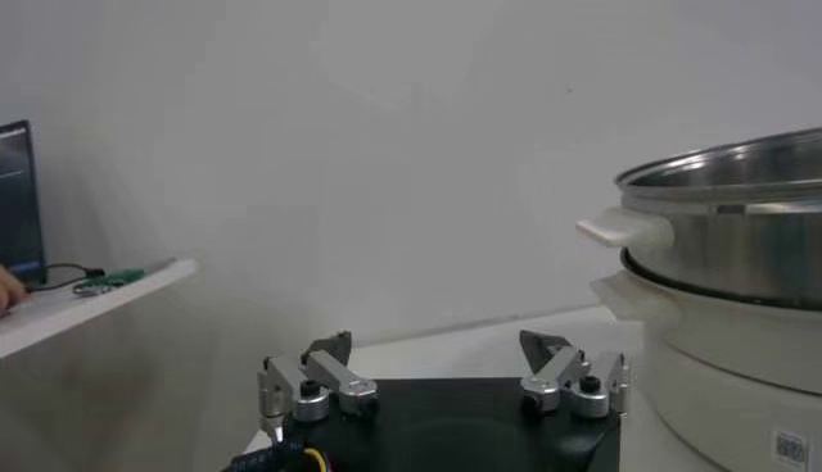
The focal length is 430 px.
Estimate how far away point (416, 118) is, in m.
0.643
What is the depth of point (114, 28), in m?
0.669
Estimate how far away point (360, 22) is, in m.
0.624
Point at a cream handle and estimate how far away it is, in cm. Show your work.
Position in the image: (623, 228)
Edges: (577, 225), (672, 229)
Size in pixels = sqrt((672 - 577)**2 + (229 - 225)**2) = 95 px
True size ~ 7.5 cm
Depth = focal length * true size / size in pixels = 430 * 7.5 / 95 = 33.9 cm
